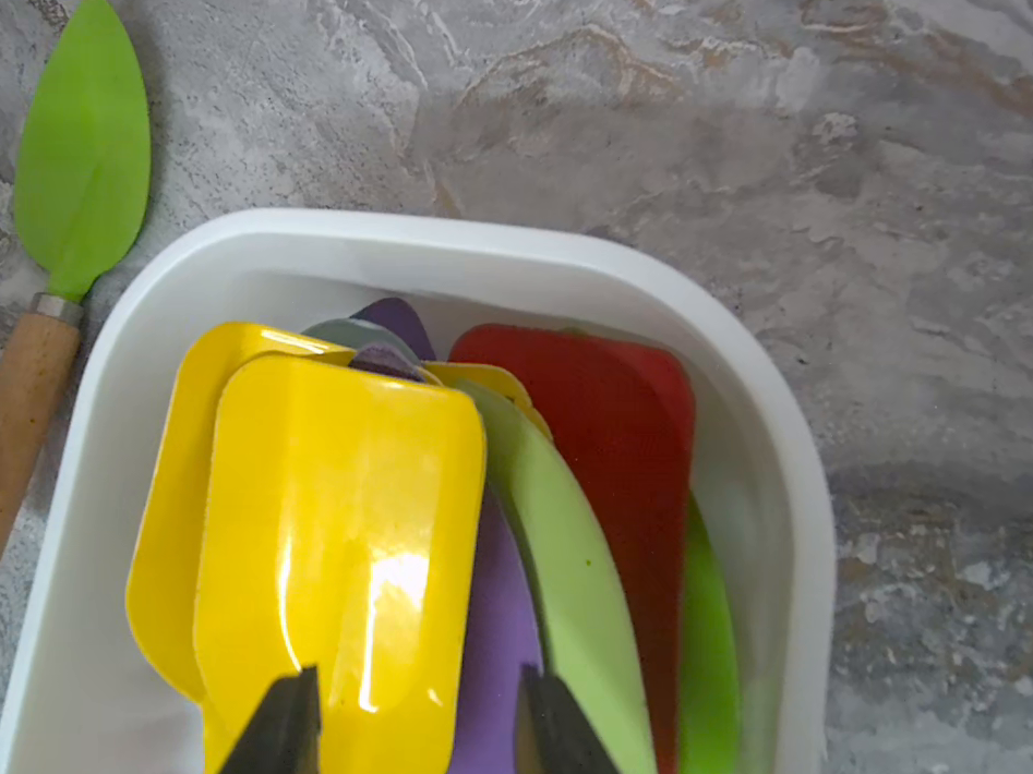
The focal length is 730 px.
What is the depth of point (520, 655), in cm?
13.3
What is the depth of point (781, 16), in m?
0.193
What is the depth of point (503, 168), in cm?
21.8
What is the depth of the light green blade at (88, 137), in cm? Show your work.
Actual size ≈ 10.5 cm
Opposite edges: (66, 296), (107, 3)
Size in the image = √((107 - 66)² + (296 - 3)²) = 296 px
Depth = focal length · actual size / size in the image = 730 · 10.5 / 296 = 25.9 cm
